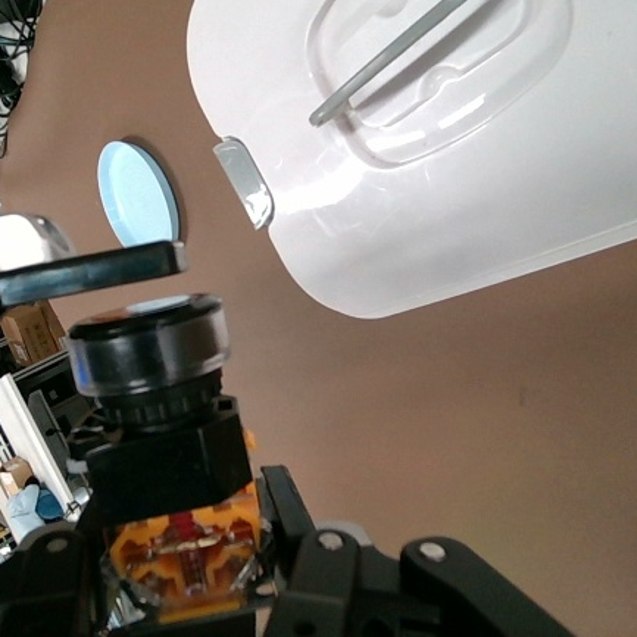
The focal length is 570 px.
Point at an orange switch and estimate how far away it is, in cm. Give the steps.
Pixel: (189, 552)
Endpoints: (132, 582), (259, 540)
Size in pixels = √((259 - 132)² + (582 - 540)²) = 134 px
True size ≈ 2.7 cm
Distance = focal length × true size / size in pixels = 570 × 2.7 / 134 = 11.5 cm
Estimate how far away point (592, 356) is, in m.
0.410
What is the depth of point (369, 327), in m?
0.570
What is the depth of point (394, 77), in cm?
27.6
